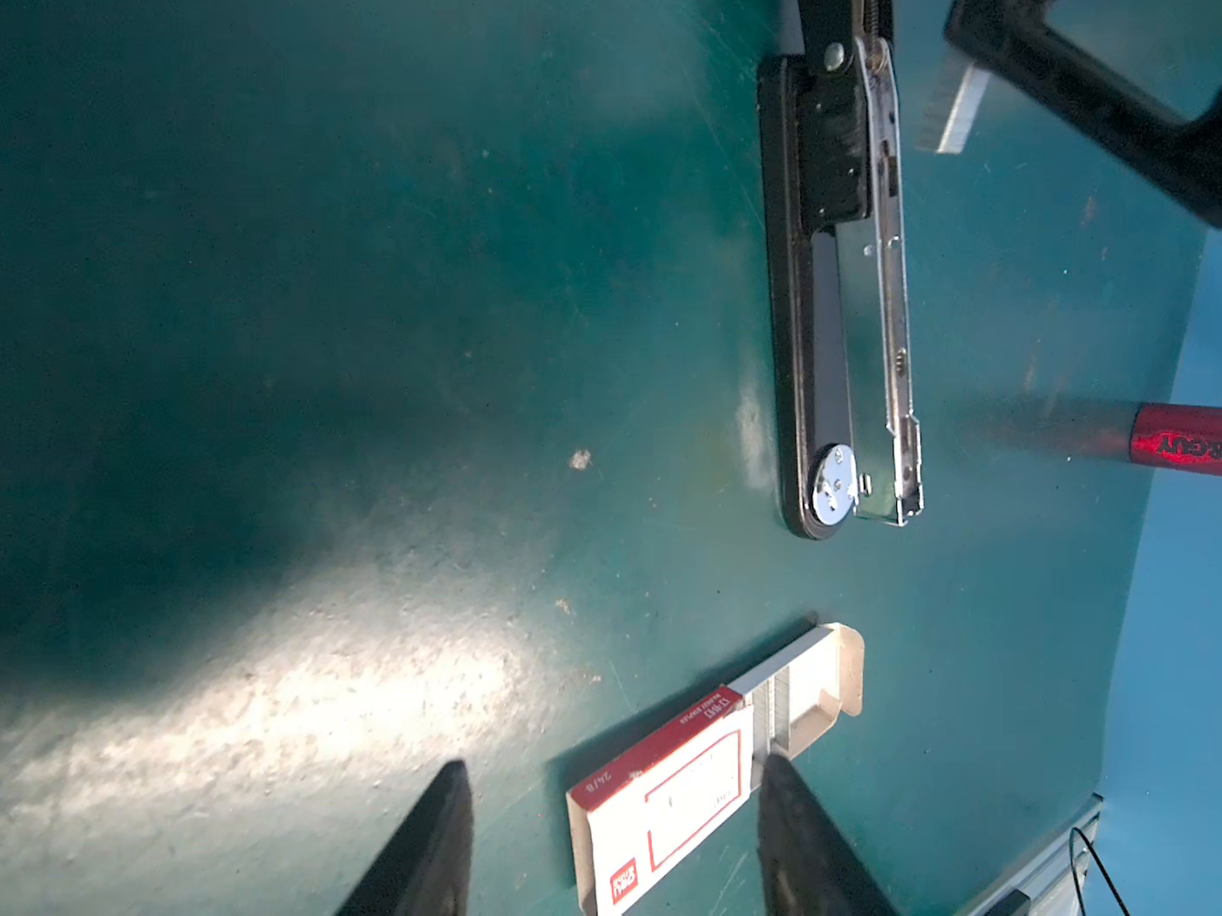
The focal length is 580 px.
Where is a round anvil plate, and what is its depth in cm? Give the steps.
Pixel: (831, 494)
Endpoints: (829, 526), (842, 444)
Span in the image = √((842 − 829)² + (526 − 444)²) = 83 px
Physical span ≈ 2.9 cm
Distance = focal length × physical span / span in the image = 580 × 2.9 / 83 = 20.3 cm
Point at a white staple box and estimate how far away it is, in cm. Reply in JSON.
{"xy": [672, 783], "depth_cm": 18.2}
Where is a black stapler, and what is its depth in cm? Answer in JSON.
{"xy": [816, 342], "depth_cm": 19.5}
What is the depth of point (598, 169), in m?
0.151
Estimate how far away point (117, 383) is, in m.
0.101
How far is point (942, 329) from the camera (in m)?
0.269
